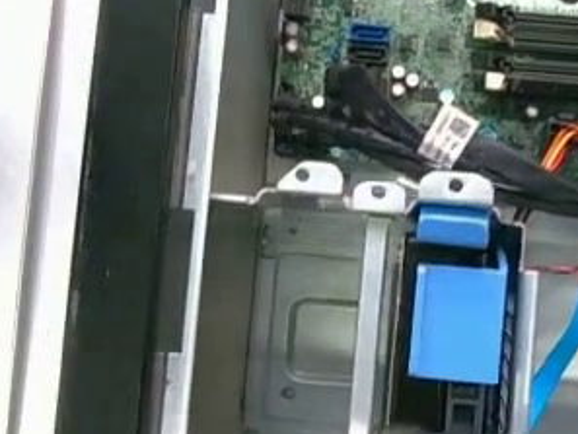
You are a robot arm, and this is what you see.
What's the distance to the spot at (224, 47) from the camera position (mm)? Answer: Roughly 180 millimetres.
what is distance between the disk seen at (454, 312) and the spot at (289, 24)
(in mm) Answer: Roughly 183 millimetres.
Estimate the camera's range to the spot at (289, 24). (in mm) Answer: Roughly 324 millimetres.
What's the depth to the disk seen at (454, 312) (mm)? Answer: Roughly 178 millimetres.
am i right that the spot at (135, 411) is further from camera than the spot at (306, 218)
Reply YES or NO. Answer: NO.
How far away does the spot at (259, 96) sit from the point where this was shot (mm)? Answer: Roughly 307 millimetres.
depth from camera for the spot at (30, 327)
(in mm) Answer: Roughly 376 millimetres.
